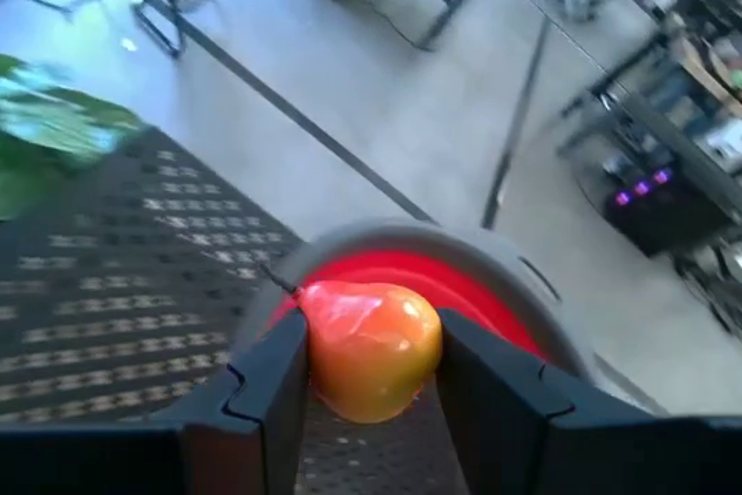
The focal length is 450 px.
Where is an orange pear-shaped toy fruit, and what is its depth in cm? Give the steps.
Position in the image: (373, 321)
Endpoints: (362, 284), (389, 419)
Span in the image = √((389 − 362)² + (419 − 284)²) = 138 px
Actual span ≈ 2.8 cm
Distance = focal length × actual span / span in the image = 450 × 2.8 / 138 = 9.1 cm
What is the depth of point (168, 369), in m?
0.208
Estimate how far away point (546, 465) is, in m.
0.058
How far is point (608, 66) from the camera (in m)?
4.092
